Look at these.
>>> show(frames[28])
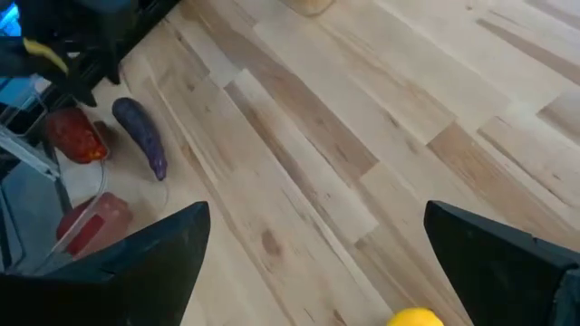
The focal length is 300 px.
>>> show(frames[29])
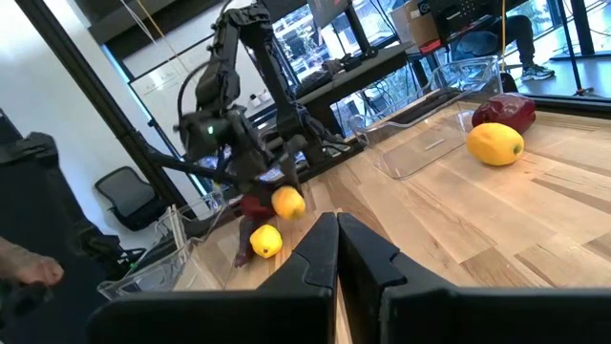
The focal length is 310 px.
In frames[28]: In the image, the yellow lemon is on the right.
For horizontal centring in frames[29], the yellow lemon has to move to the left.
